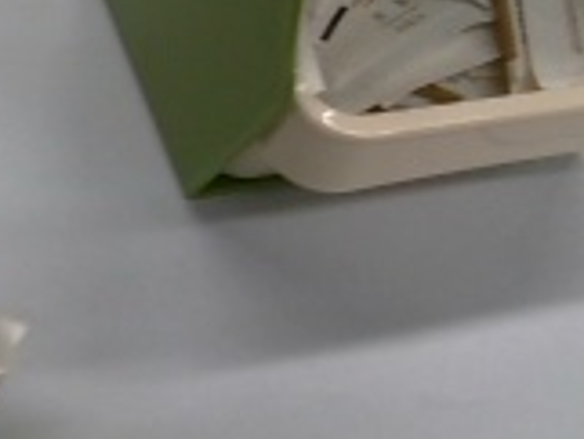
[request] Please report the distance between the lens and pixel x=524, y=114. I need it in cm. A rough figure will do.
[reply] Its depth is about 19cm.
[request] Report the depth value at pixel x=88, y=146. I need it in cm. A rough figure will do.
[reply] Looks like 23cm.
[request] From where this photo was taken, how far away is pixel x=107, y=63? I need it in cm. A rough figure will do.
[reply] That's 25cm.
[request] which of pixel x=63, y=335 and pixel x=168, y=27 does the camera see from farther away
[reply] I'd go with pixel x=168, y=27.
[request] depth from camera for pixel x=578, y=364
I need it in cm. A rough figure will do.
[reply] Approximately 23cm.
